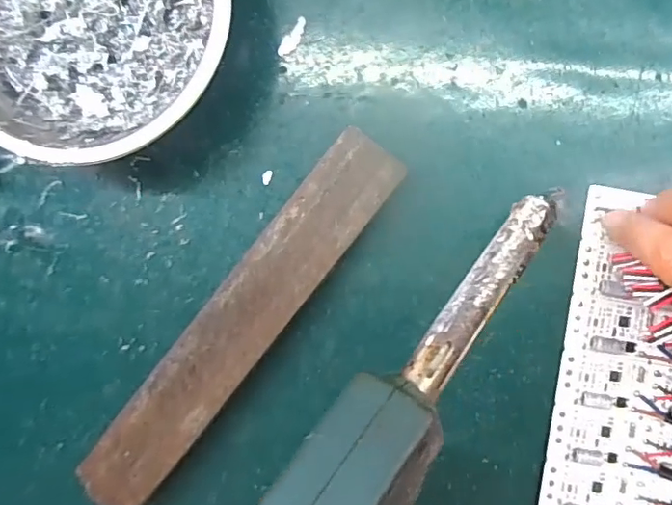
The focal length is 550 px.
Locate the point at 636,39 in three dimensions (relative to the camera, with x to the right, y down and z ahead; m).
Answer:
(0.138, -0.098, 0.230)

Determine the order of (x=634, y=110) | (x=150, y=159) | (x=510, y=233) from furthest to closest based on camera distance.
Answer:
1. (x=150, y=159)
2. (x=634, y=110)
3. (x=510, y=233)

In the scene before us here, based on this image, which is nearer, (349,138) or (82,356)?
(349,138)

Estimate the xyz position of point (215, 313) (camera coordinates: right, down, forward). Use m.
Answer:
(-0.052, 0.026, 0.259)

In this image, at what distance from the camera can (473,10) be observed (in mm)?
242

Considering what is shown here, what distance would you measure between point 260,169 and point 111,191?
72 millimetres

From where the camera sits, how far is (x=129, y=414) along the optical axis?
268 millimetres

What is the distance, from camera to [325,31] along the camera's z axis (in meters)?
0.26

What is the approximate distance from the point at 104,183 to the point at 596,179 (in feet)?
0.76

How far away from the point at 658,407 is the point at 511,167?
0.421ft

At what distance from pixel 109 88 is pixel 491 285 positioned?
0.20 m

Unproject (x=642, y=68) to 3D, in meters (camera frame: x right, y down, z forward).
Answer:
(0.141, -0.084, 0.231)

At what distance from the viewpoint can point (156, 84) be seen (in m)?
0.26

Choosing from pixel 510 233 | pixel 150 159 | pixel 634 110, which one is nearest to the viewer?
pixel 510 233

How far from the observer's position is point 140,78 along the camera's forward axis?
26.2 cm

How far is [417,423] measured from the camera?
0.490 ft

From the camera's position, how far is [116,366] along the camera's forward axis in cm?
28.6

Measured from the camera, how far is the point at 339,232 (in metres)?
0.24

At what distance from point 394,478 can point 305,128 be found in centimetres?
16.5

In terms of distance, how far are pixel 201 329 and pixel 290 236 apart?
2.28 inches

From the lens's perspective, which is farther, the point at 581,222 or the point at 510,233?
the point at 581,222

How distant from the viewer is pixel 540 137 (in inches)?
9.56
